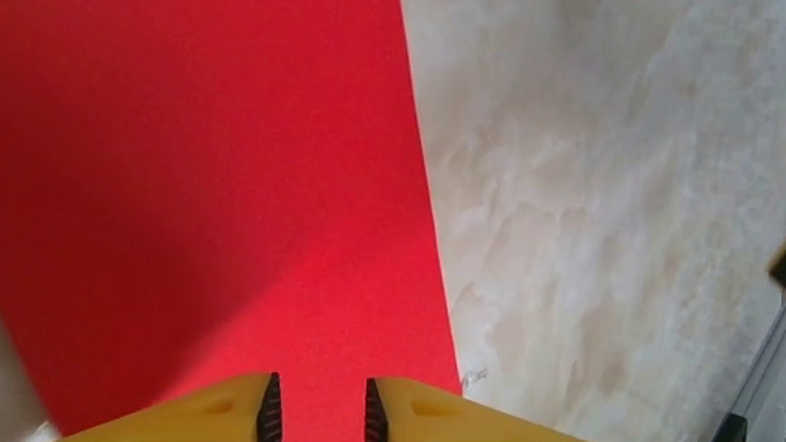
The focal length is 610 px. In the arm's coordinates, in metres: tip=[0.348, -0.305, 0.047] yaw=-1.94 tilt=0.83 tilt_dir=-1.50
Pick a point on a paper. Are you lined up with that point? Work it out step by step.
Paper: at (174, 115)
Spot straight below the gripper: (218, 351)
Offset right in the picture: about -0.009 m
Offset up in the picture: about 0.044 m
Picture right, in the arm's axes = (cos(yaw), sin(yaw)) = (cos(-1.94), sin(-1.94)) = (-0.361, -0.933)
Picture up, in the arm's axes = (-sin(yaw), cos(yaw)) = (0.933, -0.361)
Move = offset right * picture right + offset up * picture up = -0.009 * (-0.361, -0.933) + 0.044 * (0.933, -0.361) = (0.044, -0.007) m
Target = tip + move = (0.348, -0.305) + (0.044, -0.007) = (0.392, -0.312) m
Length of the move = sqrt(0.044^2 + (-0.007)^2) = 0.045 m
Lined up (within 0.02 m)? 0.045 >= 0.02, so no
